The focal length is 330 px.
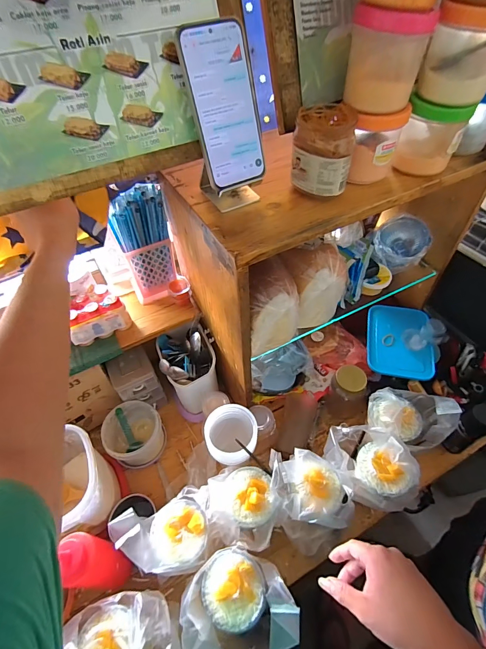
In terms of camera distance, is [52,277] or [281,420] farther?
[281,420]

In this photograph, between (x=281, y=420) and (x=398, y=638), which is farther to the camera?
(x=281, y=420)

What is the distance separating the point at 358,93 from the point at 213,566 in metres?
0.678

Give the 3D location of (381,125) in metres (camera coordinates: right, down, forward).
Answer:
(0.180, -0.257, 0.428)

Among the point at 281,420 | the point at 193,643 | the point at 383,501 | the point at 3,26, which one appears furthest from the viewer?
the point at 281,420

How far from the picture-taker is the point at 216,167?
1.360 feet

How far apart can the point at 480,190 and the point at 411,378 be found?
38.0 centimetres

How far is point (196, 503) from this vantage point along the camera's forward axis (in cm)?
54.6

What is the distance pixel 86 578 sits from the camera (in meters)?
0.468

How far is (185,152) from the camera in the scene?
415mm

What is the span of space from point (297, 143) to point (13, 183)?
333 mm

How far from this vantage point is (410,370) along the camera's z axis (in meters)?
0.720

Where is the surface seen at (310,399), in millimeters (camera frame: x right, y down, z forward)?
(153, 171, 751)

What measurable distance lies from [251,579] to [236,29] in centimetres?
70.1

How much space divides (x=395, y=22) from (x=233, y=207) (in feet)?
0.862

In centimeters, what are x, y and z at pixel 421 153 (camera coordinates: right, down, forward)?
(25.2, -24.1, 46.7)

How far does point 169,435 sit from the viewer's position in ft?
2.547

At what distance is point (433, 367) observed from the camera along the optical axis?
71.2cm

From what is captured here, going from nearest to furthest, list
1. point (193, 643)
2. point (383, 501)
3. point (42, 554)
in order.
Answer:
point (42, 554) → point (193, 643) → point (383, 501)

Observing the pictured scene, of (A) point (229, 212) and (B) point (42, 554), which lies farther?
(A) point (229, 212)

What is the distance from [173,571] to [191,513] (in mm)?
78

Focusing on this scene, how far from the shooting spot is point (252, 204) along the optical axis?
466mm

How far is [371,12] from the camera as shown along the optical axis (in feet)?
1.167
